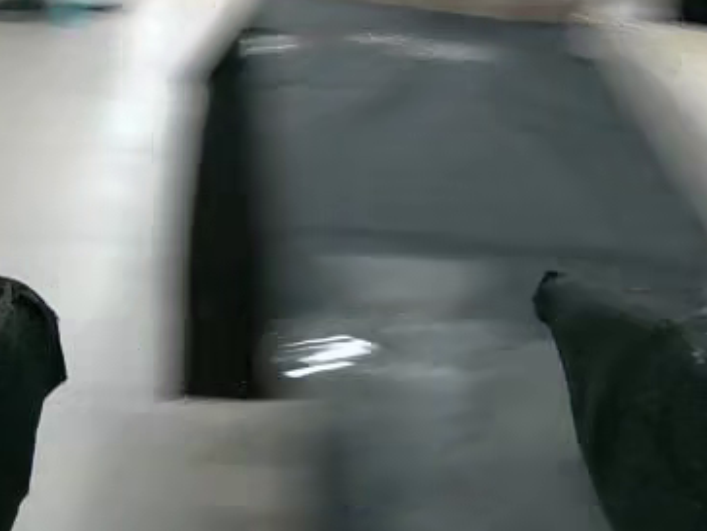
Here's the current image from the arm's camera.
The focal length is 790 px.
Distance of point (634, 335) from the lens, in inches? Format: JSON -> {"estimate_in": 3.5}
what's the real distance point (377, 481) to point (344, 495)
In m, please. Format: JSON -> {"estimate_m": 0.010}
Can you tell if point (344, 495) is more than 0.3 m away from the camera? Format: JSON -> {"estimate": false}
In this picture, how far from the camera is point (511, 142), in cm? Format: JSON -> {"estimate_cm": 45.4}
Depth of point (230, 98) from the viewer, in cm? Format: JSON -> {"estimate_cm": 80.9}
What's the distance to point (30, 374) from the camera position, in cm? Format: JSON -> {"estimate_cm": 9.3}
